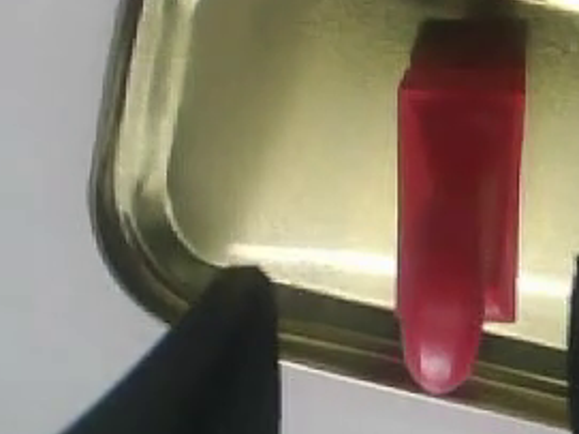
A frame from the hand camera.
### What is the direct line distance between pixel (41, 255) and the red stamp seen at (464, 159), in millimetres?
about 96 millimeters

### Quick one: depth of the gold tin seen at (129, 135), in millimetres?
about 198 millimeters

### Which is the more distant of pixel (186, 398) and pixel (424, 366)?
pixel (424, 366)

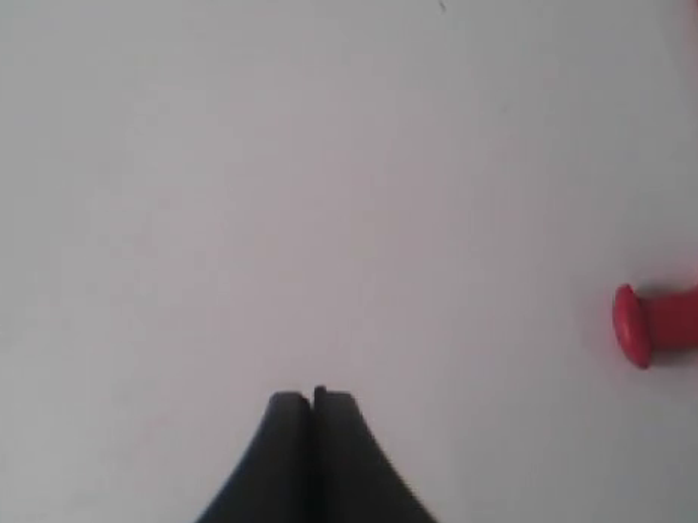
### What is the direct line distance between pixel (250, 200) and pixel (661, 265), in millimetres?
about 146 millimeters

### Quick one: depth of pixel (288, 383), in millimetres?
about 252 millimeters

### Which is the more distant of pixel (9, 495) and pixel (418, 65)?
pixel (418, 65)

